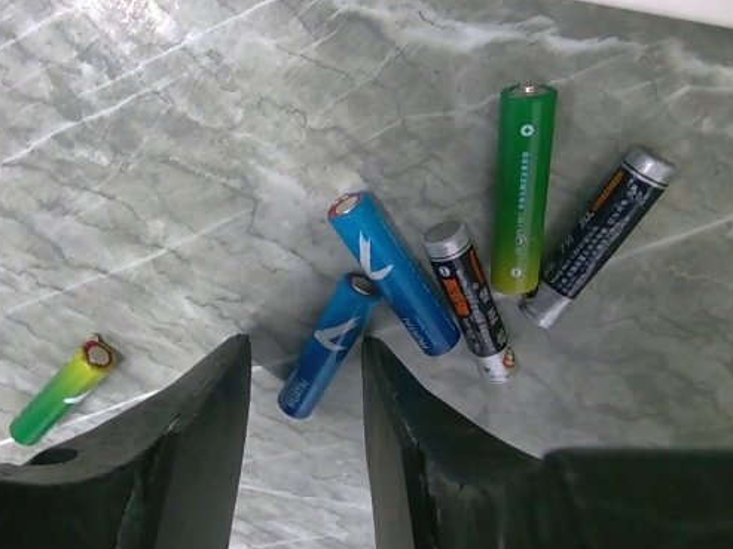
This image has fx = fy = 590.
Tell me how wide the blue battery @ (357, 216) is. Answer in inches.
0.4
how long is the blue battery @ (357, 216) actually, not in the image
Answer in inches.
1.7
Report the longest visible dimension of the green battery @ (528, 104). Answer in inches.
1.7
